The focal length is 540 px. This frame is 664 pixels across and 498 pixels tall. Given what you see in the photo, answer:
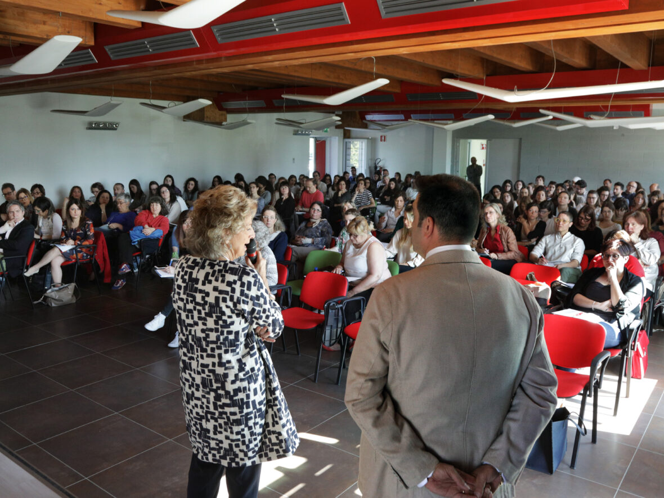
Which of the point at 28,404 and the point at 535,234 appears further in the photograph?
the point at 535,234

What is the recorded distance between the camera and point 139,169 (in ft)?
42.0

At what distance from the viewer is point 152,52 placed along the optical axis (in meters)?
5.42

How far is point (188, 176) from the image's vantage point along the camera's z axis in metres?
13.9

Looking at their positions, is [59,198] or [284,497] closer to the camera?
[284,497]

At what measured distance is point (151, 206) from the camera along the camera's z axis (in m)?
7.91

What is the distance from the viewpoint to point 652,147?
585 inches

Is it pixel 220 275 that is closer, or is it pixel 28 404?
pixel 220 275

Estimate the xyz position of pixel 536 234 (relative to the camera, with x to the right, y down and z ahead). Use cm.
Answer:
(286, -20, 764)

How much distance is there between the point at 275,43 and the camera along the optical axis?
184 inches

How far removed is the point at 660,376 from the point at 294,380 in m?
3.02

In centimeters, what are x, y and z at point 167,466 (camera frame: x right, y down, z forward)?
(-95, 126, 314)

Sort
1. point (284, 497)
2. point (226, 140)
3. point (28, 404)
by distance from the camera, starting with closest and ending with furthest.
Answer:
point (284, 497) < point (28, 404) < point (226, 140)

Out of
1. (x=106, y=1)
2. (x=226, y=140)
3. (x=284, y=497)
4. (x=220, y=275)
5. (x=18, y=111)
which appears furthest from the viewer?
(x=226, y=140)

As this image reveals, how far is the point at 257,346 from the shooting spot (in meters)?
2.13

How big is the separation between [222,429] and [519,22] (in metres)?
3.24

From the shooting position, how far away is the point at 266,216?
6401 millimetres

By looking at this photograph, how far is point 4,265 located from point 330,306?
4295 millimetres

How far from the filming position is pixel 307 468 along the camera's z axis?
3.15 metres

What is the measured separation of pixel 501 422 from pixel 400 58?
273 inches

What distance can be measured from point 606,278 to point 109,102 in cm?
835

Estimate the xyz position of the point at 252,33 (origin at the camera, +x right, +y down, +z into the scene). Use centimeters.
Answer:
(-69, -186, 469)

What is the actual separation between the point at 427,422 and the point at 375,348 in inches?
9.7
